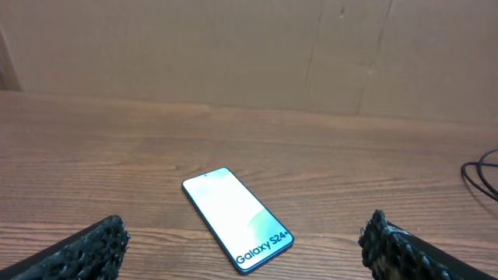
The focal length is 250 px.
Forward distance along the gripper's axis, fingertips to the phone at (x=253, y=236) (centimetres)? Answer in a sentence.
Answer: To be level with the phone at (x=253, y=236), the gripper must still advance 13.6 centimetres.
